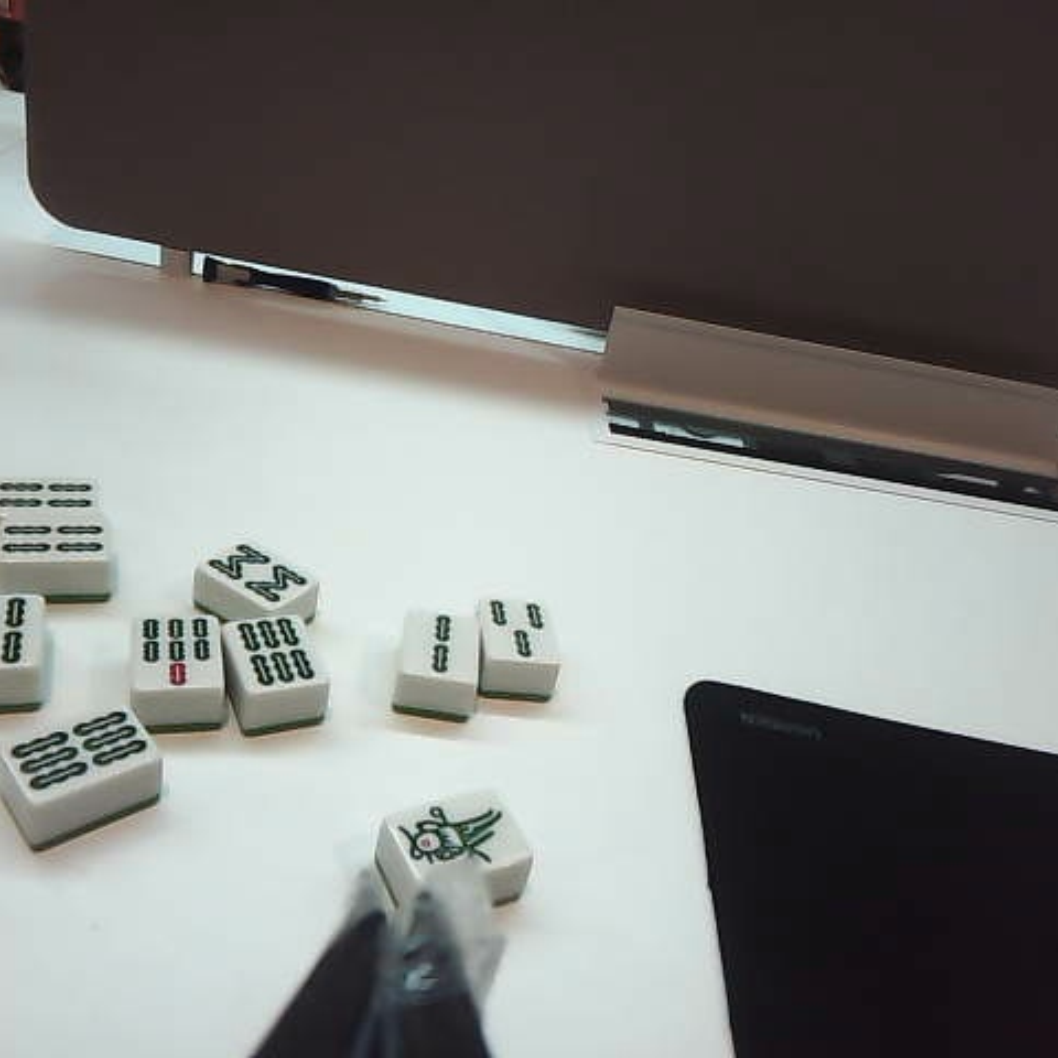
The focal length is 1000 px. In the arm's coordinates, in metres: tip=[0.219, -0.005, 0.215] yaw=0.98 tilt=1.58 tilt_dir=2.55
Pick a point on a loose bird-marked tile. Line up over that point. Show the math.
Loose bird-marked tile: pixel (455, 847)
Going straight down, the gripper lands: below the image
Offset right in the image ≈ 0.023 m
Offset up in the image ≈ 0.173 m
Image right, in the arm's axes = (cos(yaw), sin(yaw)) = (cos(0.98), sin(0.98)) = (0.557, 0.830)
Image up, in the arm's axes = (-sin(yaw), cos(yaw)) = (-0.830, 0.557)
Move = offset right * image right + offset up * image up = 0.023 * (0.557, 0.830) + 0.173 * (-0.830, 0.557) = (-0.131, 0.115) m
Goal = tip + move = (0.219, -0.005) + (-0.131, 0.115) = (0.088, 0.110) m
Distance to move = sqrt((-0.131)^2 + 0.115^2) = 0.174 m
Lined up to begin with (within 0.02 m)? 0.174 >= 0.02, so no
